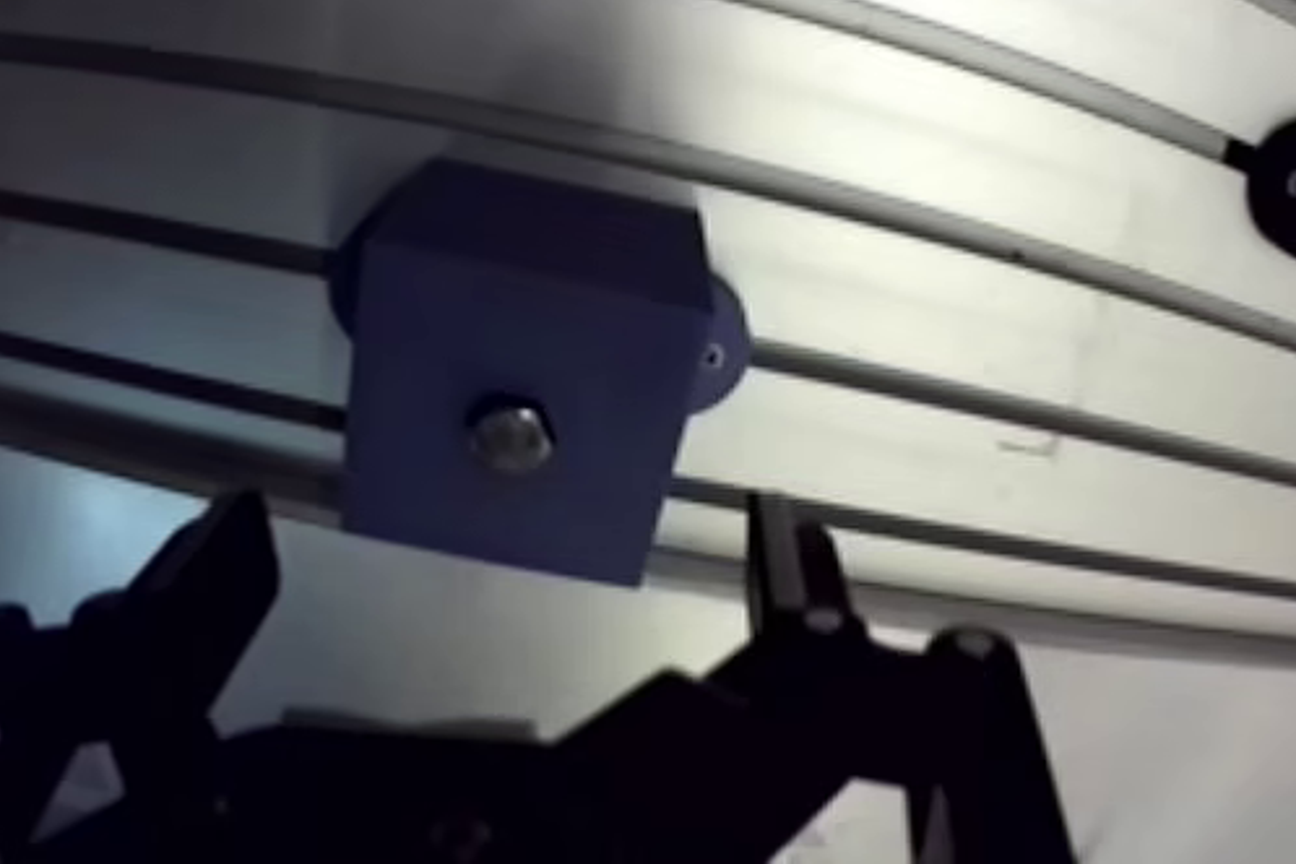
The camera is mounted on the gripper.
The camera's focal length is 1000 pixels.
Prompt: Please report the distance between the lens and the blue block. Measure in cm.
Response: 20.1 centimeters

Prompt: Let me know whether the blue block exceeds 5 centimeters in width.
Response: yes

